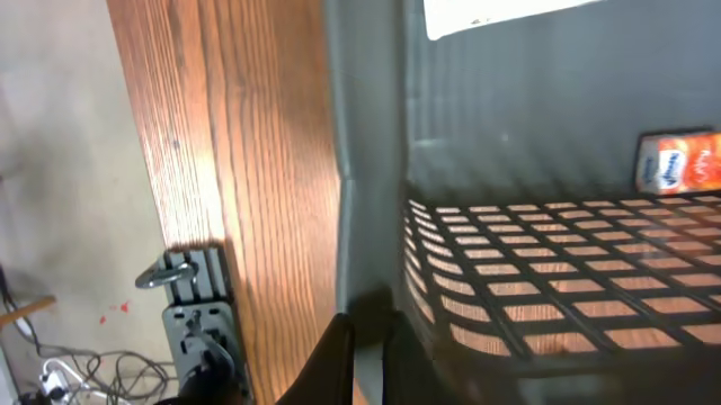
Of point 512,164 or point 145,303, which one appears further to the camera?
point 145,303

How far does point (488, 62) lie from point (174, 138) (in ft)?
1.022

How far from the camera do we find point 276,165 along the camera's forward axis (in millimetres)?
368

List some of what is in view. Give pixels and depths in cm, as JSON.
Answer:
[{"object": "grey metal clamp", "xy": [192, 305], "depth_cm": 37.1}, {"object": "pale floor", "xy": [56, 135], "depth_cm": 108.1}]

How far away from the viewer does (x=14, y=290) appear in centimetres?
116.8

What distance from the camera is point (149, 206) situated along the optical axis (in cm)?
113.3

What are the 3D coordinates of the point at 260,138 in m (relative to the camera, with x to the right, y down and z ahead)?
(-0.101, -0.064, 0.361)

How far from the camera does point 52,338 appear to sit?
1.195 meters

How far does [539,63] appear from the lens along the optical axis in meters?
0.345

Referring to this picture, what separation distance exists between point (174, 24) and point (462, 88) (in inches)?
10.85

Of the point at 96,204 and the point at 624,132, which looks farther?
the point at 96,204

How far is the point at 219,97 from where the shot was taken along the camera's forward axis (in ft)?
1.150

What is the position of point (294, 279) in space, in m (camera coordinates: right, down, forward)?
(-0.073, 0.082, 0.395)

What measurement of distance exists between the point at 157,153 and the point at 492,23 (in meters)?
0.344

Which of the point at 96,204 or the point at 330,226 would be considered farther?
the point at 96,204

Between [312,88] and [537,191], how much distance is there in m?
0.246

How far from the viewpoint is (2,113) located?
3.506ft

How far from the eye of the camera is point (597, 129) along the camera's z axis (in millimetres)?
359
